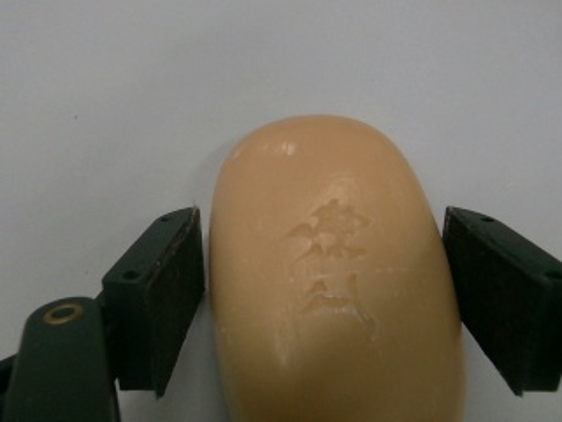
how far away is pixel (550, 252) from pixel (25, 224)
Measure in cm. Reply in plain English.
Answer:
15.6 cm or so.
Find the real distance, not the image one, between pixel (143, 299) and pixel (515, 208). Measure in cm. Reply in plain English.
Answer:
About 11.1 cm.
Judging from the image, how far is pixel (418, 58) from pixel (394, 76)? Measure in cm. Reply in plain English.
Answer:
Roughly 1.3 cm.
